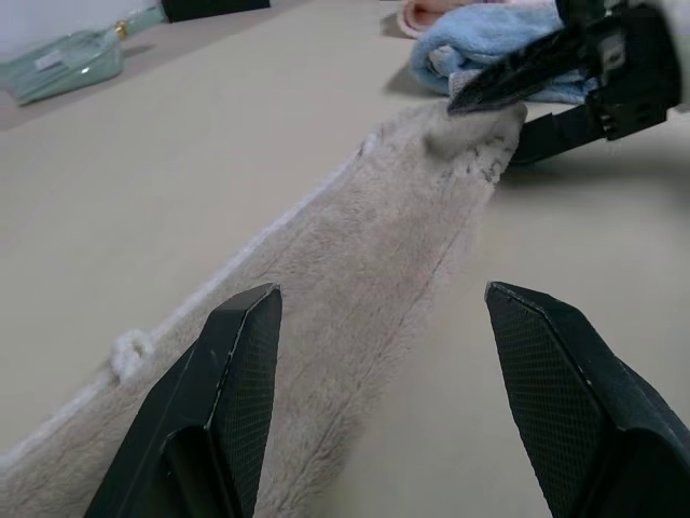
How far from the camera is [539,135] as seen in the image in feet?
0.77

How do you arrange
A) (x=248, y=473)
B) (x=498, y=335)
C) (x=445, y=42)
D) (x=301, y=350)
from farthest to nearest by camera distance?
(x=445, y=42)
(x=301, y=350)
(x=498, y=335)
(x=248, y=473)

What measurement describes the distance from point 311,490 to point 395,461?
26 mm

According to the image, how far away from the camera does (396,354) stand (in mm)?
158

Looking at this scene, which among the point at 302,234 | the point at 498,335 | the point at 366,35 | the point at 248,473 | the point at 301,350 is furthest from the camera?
the point at 366,35

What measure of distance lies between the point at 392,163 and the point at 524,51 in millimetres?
88

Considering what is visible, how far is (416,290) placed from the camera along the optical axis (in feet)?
0.60

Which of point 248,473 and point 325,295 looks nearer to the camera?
point 248,473

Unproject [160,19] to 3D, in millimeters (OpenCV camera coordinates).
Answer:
(-308, -403, 701)

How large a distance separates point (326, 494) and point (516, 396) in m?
0.07

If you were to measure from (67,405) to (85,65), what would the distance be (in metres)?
0.45

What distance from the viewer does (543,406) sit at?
76 mm

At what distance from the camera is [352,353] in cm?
15.9

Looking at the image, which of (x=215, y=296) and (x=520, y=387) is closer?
(x=520, y=387)

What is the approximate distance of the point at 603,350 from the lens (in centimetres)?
6.8

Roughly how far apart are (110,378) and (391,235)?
5.30 inches

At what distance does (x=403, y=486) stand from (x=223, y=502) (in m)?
0.07

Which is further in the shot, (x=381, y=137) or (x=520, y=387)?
(x=381, y=137)

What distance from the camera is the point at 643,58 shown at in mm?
193

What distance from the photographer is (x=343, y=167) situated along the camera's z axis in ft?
0.86

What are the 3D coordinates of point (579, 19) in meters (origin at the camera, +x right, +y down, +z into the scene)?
(0.113, -0.117, 0.203)

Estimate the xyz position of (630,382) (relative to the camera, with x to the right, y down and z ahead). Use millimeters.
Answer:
(43, 18, 63)

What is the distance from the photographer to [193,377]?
6.5 centimetres
